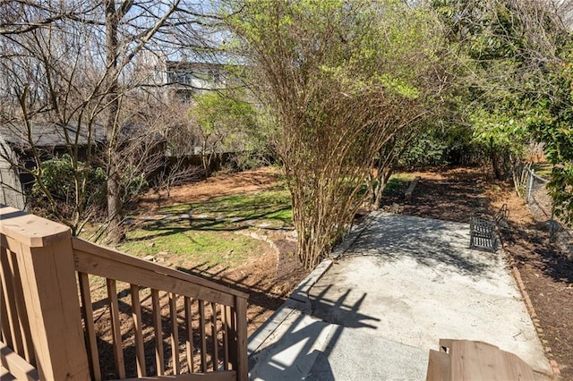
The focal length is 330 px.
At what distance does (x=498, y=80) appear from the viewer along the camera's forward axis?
495cm

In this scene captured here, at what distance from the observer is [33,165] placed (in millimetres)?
8062

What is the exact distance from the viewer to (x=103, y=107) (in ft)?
12.7

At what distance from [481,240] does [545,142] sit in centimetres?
242

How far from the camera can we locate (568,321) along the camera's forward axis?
3590 millimetres

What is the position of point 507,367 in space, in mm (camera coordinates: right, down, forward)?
(898, 720, 1324)

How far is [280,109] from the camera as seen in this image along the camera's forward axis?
13.4 feet

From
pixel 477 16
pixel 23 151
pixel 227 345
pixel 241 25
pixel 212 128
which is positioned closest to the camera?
pixel 227 345

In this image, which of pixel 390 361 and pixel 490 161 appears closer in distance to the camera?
pixel 390 361

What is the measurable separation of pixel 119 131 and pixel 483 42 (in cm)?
597

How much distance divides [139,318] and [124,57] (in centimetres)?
370

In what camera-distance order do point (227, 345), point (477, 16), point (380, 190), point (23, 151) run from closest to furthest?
point (227, 345) → point (23, 151) → point (477, 16) → point (380, 190)

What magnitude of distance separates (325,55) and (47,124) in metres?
3.60

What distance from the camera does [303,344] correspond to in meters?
3.17

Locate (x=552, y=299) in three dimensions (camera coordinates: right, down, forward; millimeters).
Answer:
(3324, 1357, 4059)

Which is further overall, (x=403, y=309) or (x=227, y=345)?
(x=403, y=309)

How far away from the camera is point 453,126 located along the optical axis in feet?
25.4

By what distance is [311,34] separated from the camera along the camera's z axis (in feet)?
12.0

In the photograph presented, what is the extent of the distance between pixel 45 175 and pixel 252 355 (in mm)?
5499

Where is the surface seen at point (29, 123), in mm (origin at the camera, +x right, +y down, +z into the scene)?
(-2745, -714, 3480)

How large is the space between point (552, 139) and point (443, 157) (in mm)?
11866

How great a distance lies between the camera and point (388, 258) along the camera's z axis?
17.5 ft

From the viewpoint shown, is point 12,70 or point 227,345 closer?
point 227,345
